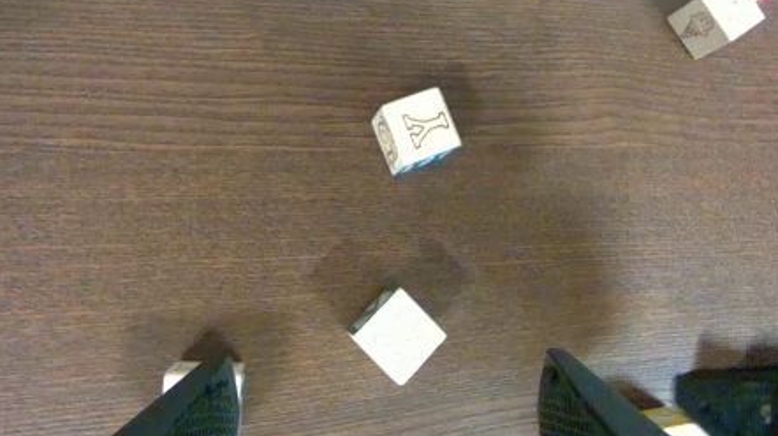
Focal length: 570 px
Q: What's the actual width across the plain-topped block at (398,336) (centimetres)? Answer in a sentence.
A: The physical width of the plain-topped block at (398,336) comes out to 3.4 centimetres.
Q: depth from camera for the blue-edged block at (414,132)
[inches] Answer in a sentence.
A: The distance from the camera to the blue-edged block at (414,132) is 10.5 inches.
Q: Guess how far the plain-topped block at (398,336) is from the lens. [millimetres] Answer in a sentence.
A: The plain-topped block at (398,336) appears at a camera distance of 249 millimetres.
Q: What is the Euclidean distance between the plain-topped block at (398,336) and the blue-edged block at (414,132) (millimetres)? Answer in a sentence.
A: The real-world distance between the plain-topped block at (398,336) and the blue-edged block at (414,132) is approximately 92 millimetres.
